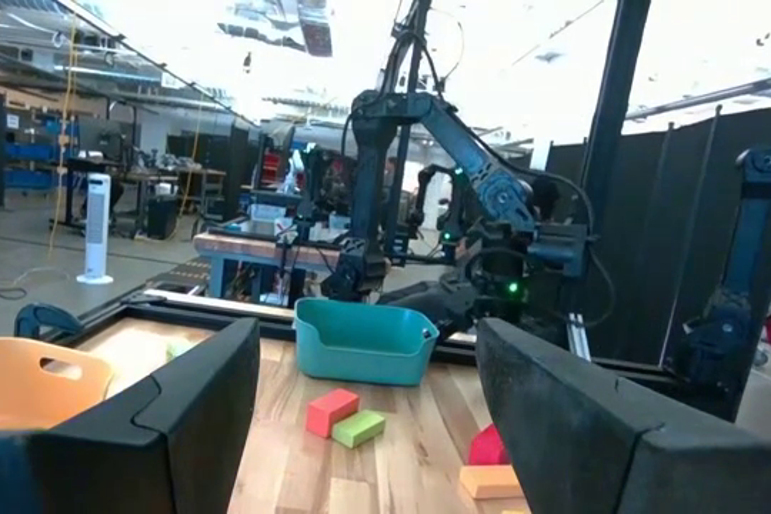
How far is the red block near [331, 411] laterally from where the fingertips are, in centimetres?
Left: 1.1 cm
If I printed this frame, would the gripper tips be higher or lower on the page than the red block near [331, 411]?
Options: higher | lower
higher
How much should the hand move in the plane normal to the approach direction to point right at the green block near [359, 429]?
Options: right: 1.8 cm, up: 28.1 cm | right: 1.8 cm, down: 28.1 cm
right: 1.8 cm, down: 28.1 cm
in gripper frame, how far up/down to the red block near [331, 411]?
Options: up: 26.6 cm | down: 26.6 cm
down: 26.6 cm
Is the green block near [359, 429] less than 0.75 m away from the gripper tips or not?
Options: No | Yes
Yes
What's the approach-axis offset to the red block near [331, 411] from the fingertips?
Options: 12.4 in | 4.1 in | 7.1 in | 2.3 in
12.4 in
